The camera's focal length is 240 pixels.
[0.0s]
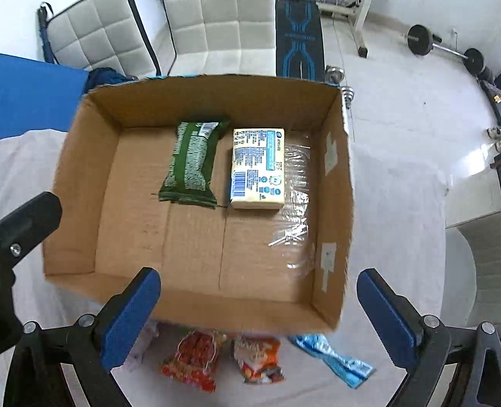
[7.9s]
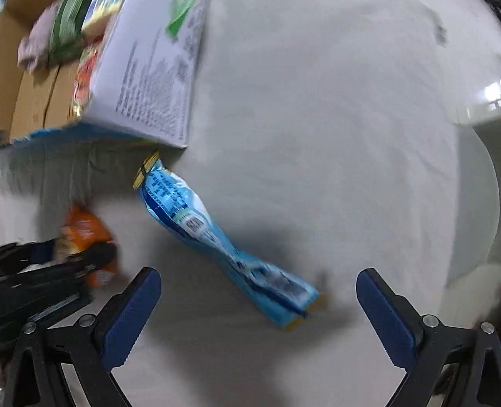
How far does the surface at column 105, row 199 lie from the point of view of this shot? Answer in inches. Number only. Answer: 7.8
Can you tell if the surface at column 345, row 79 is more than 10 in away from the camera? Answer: no
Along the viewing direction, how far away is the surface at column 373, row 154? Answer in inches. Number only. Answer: 6.4
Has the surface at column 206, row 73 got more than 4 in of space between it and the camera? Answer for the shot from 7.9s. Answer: yes
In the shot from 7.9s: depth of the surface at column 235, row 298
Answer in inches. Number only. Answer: 7.2
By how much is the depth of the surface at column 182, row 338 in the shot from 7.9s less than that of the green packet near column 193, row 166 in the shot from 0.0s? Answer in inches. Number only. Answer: 2.4
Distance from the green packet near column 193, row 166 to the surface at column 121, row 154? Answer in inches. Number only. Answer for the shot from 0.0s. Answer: 5.1
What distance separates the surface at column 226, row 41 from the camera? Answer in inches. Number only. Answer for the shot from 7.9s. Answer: 7.1
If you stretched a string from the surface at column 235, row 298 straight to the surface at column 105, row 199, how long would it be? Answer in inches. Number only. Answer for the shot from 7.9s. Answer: 6.0
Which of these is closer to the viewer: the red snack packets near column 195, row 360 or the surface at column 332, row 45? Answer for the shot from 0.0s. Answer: red snack packets near column 195, row 360
